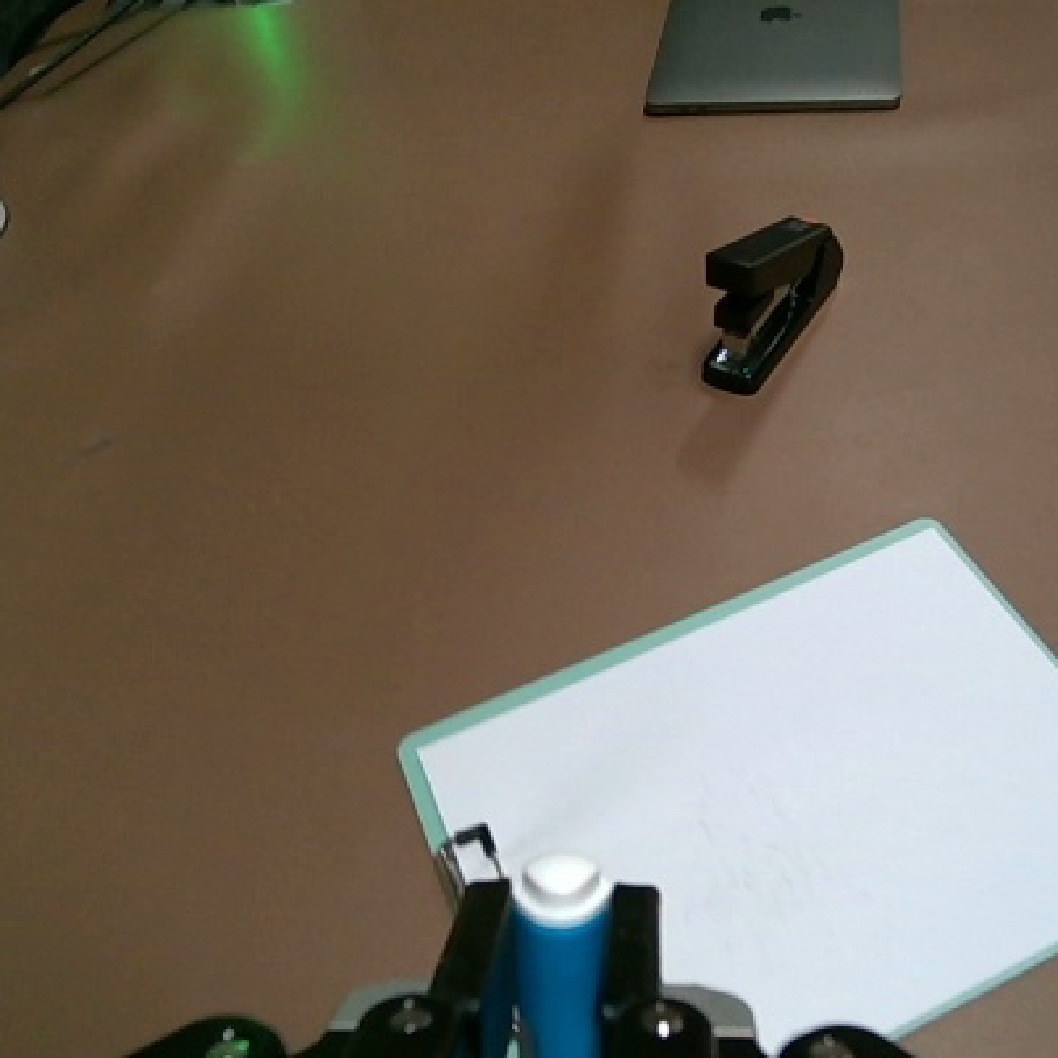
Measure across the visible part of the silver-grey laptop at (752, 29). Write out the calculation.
Real size ≈ 21.0 cm
Edge pixels: (663, 32), (899, 26)
Size in pixels = sqrt((899 - 663)^2 + (32 - 26)^2) = 236 px
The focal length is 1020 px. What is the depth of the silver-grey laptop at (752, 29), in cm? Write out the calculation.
Distance = focal length * real size / size in pixels = 1020 * 21.0 / 236 = 90.8 cm
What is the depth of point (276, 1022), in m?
0.424
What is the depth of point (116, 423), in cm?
67.1
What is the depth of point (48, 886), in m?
0.471
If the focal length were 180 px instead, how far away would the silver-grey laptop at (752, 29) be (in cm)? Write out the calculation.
Distance = focal length * real size / size in pixels = 180 * 21.0 / 236 = 16.0 cm
